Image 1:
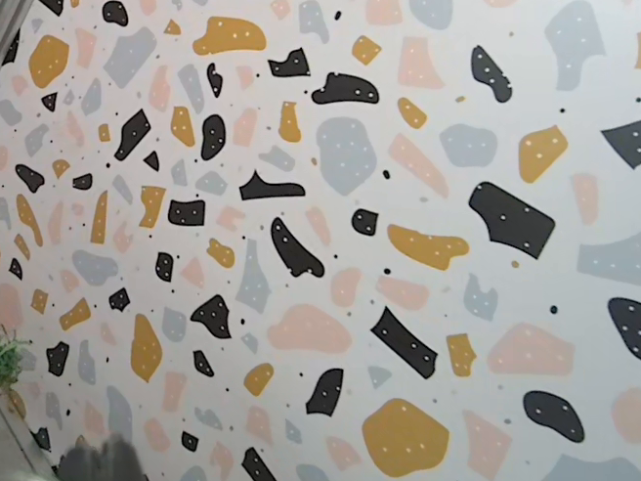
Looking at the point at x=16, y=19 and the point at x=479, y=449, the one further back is the point at x=16, y=19.
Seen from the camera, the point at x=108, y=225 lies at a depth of 700 mm.
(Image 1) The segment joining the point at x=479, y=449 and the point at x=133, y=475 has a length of 537 mm.
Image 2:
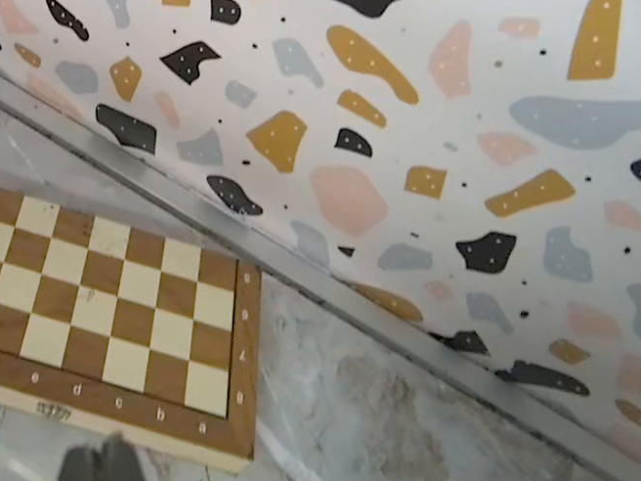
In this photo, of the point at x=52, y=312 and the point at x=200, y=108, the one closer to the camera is the point at x=52, y=312.
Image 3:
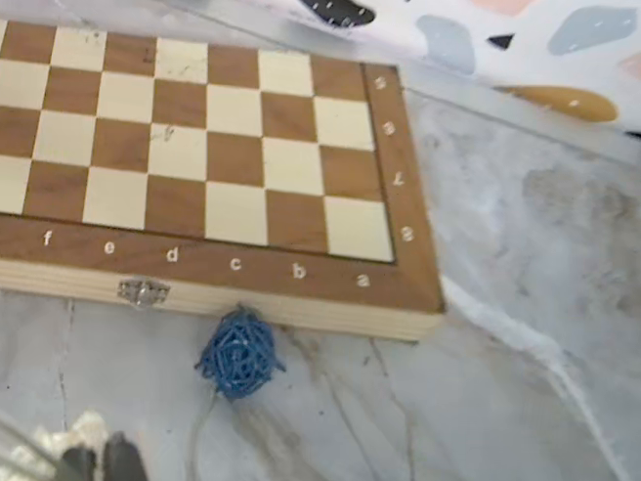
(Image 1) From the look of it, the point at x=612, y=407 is 565 mm from the camera.
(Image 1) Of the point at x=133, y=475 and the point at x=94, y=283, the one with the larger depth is the point at x=94, y=283.
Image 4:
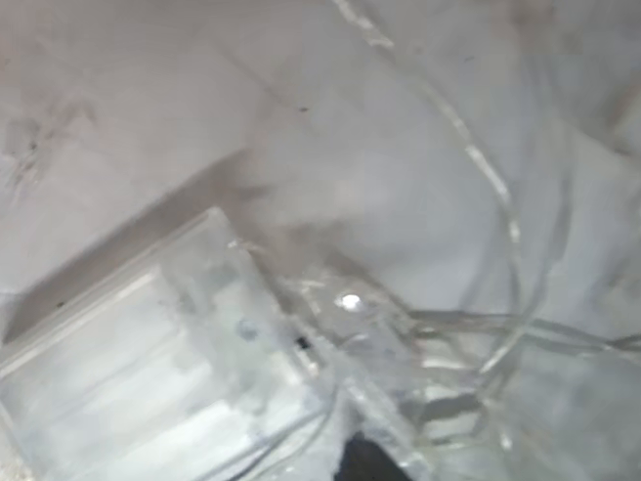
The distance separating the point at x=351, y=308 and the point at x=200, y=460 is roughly 52 mm.
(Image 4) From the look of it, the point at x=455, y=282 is 186 mm from the camera.
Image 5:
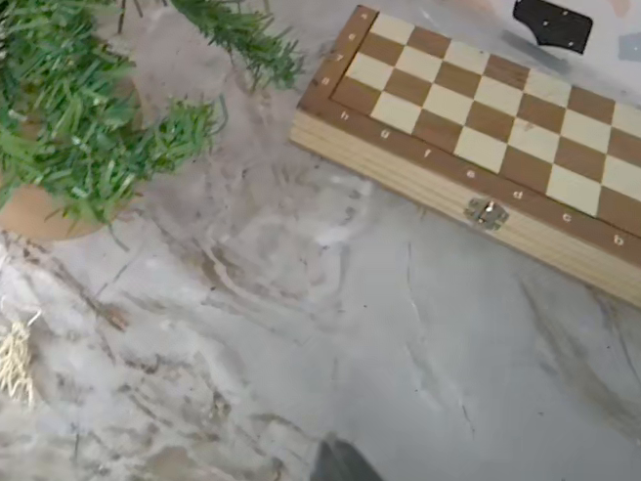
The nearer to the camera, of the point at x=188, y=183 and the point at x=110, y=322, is the point at x=110, y=322.
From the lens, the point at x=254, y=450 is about 347 mm away.
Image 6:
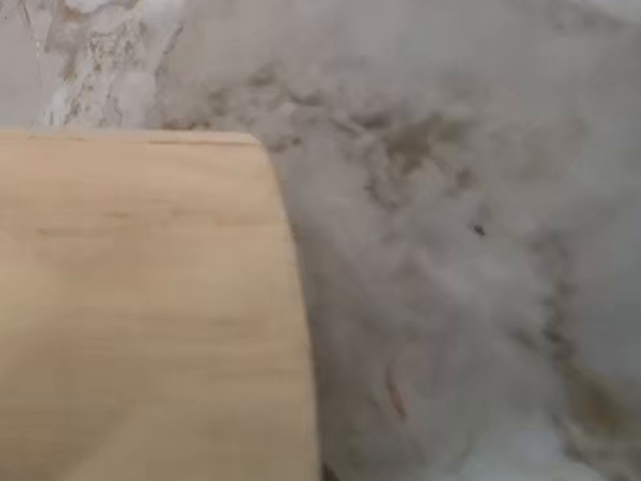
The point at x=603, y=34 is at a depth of 123 mm.
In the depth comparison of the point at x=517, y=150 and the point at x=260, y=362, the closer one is the point at x=260, y=362.
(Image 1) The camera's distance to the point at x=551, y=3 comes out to 540 mm.
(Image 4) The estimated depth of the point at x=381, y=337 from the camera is 188 mm.
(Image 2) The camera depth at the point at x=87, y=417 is 388 mm.
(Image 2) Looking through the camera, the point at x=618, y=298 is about 511 mm away.
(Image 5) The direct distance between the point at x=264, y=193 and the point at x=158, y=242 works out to 77 mm.
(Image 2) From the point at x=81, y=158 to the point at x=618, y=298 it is 373 mm.
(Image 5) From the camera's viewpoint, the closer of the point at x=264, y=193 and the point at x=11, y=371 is the point at x=11, y=371.
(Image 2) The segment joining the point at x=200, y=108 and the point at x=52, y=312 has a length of 179 mm.
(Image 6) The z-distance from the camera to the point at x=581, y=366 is 127 mm.
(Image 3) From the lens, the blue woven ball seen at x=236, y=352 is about 273 mm away.
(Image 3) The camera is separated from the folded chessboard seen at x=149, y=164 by 280 mm.
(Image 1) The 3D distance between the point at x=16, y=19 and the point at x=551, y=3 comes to 549 mm.
